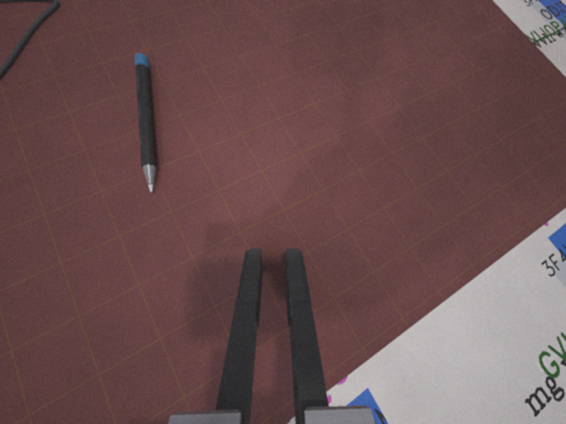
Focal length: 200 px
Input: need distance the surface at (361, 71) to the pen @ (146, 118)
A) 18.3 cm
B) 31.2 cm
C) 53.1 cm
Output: A
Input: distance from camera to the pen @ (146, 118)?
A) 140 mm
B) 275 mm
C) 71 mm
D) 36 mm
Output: A
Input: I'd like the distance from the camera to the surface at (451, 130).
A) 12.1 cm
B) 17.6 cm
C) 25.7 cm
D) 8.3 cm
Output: B
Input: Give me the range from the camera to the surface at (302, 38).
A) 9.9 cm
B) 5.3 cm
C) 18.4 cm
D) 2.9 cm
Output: C
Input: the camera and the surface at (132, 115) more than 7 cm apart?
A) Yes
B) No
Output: A
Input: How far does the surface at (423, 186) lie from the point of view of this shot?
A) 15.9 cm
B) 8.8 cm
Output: A
